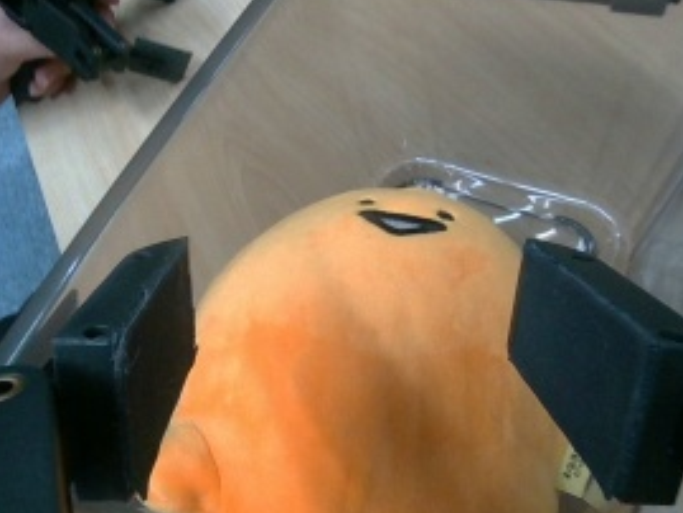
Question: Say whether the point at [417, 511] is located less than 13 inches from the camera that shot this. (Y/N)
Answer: Y

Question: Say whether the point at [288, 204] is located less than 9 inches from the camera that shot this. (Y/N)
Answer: N

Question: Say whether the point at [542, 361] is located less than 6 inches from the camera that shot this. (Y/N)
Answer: Y

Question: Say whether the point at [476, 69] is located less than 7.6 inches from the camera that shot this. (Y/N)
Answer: N

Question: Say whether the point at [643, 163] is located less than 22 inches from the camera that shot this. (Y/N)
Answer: Y

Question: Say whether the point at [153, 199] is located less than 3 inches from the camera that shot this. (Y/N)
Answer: N

